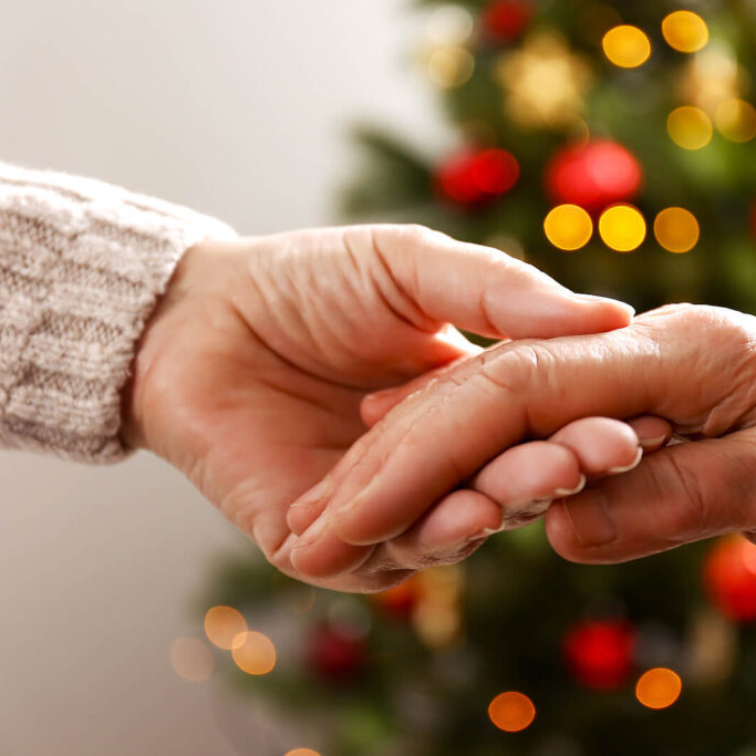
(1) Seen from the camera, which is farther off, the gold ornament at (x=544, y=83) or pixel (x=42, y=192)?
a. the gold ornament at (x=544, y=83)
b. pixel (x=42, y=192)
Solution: a. the gold ornament at (x=544, y=83)
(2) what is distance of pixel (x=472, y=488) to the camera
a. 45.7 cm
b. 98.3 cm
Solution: a. 45.7 cm
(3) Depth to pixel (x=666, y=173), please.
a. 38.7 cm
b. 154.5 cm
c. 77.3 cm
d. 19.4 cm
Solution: c. 77.3 cm
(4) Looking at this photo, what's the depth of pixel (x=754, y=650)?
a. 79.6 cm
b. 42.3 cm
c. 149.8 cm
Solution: a. 79.6 cm
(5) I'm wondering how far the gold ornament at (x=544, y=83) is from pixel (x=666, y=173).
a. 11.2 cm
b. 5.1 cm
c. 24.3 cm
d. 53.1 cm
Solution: a. 11.2 cm
